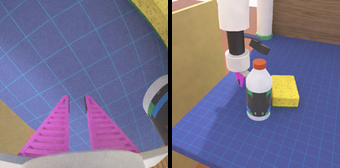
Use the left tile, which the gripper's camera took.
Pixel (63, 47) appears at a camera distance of 11.0 cm.
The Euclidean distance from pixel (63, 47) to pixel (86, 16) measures 3.5 cm.
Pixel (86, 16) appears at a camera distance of 9.8 cm.
